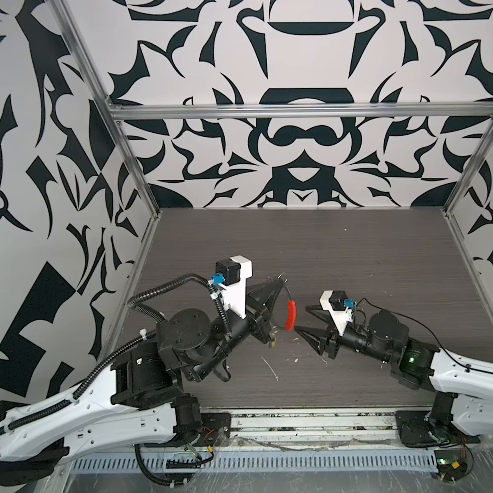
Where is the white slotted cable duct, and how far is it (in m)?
(328, 458), 0.719 m
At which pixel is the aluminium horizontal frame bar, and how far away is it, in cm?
(337, 109), 93.2 cm
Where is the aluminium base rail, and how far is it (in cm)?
(252, 426), 76.3 cm
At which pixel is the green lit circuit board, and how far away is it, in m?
(451, 465), 0.710 m
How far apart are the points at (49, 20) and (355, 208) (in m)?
1.070
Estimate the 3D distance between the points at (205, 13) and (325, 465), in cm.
111.2
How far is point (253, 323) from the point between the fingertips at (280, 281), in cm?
10.8
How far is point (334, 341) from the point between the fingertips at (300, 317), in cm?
11.2
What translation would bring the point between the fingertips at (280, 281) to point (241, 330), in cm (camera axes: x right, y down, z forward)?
-5.9, 6.7, -7.7
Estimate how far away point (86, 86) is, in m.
0.877
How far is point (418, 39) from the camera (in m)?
0.821
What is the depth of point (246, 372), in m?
0.842
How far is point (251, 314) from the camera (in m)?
0.473
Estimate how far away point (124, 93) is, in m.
0.924
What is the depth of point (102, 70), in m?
0.879
